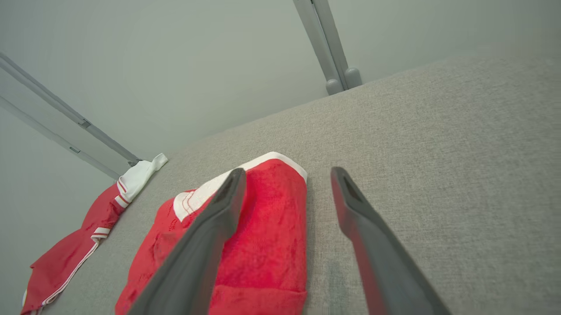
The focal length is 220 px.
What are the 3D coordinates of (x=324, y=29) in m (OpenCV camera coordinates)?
(0.105, -0.303, 0.512)

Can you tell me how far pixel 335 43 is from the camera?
531 millimetres

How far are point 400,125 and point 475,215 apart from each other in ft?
0.351

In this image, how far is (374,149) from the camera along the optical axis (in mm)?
212

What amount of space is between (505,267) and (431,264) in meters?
0.037

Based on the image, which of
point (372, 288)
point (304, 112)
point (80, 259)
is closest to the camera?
point (372, 288)

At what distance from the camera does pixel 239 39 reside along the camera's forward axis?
1.801 feet

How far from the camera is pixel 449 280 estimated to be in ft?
0.408

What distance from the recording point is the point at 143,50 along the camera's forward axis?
60.0 centimetres

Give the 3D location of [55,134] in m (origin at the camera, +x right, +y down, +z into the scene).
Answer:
(-0.826, -0.082, 0.755)

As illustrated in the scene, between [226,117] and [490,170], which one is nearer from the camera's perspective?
[490,170]

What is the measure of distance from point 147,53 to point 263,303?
713 mm

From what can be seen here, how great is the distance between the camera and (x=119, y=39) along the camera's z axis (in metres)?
0.583

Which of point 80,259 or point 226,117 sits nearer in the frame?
point 80,259

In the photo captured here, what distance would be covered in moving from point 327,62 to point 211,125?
1.485 ft

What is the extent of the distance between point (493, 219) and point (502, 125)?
85mm

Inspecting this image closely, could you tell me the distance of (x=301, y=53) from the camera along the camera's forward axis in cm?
55.5

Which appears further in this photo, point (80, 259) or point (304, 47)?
point (304, 47)

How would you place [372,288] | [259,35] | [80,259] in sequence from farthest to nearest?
[259,35] → [80,259] → [372,288]

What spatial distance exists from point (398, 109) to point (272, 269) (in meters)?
0.206

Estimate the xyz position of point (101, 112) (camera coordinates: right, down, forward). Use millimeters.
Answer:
(-682, -168, 799)

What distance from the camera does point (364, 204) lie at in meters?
0.081

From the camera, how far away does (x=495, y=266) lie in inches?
4.63
